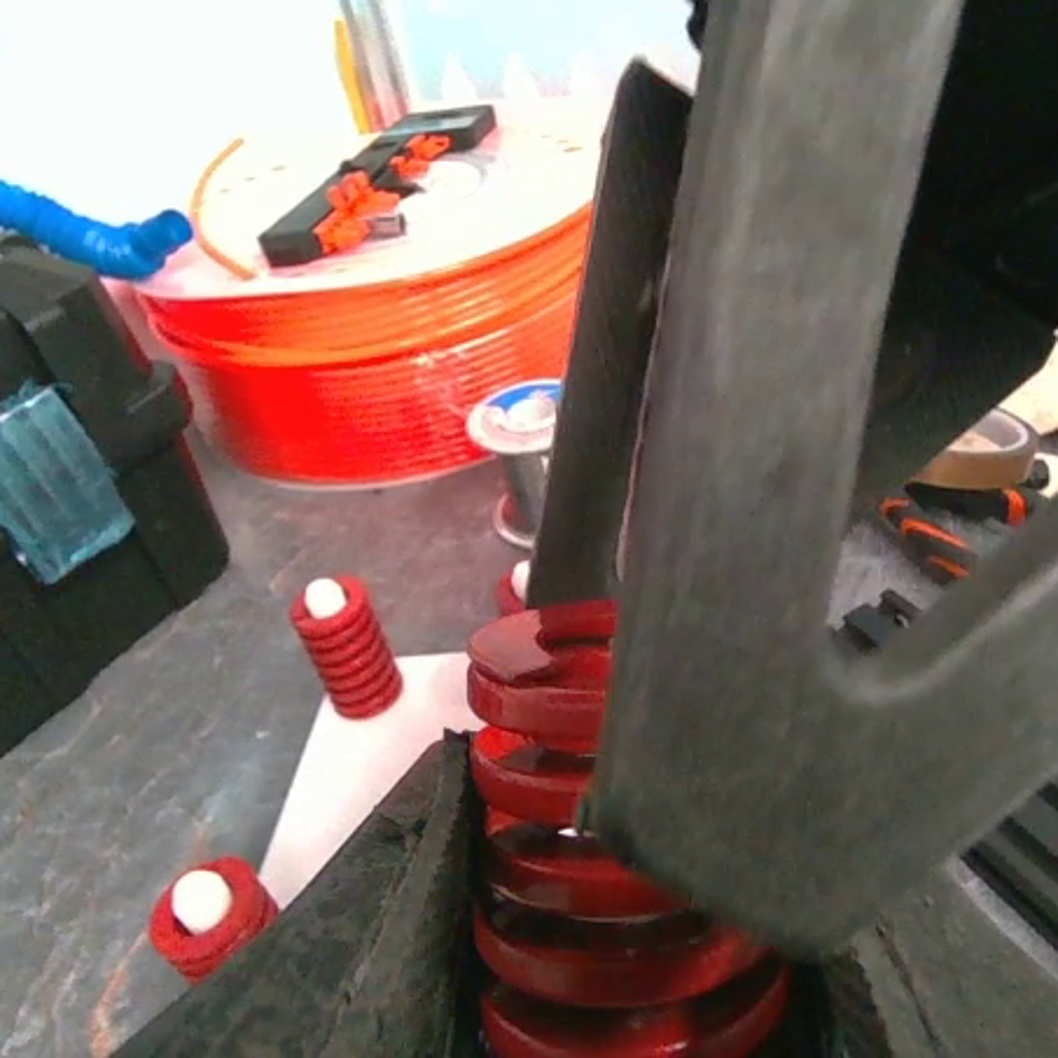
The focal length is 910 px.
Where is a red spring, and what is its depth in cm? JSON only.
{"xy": [344, 643], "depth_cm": 34.9}
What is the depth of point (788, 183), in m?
0.050
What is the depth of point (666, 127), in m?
0.125
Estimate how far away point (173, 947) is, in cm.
24.5
